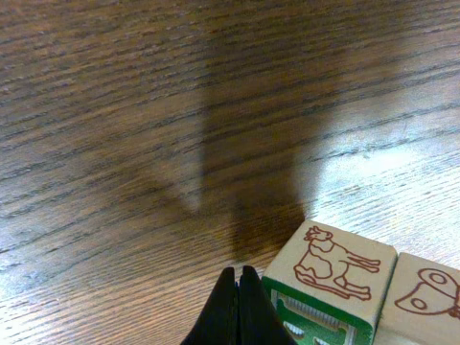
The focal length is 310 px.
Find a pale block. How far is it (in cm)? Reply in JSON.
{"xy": [328, 273], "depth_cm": 8.4}
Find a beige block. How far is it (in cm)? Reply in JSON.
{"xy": [448, 308], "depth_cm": 7.6}
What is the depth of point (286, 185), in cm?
9.7
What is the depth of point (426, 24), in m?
0.090
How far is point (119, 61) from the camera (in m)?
0.067
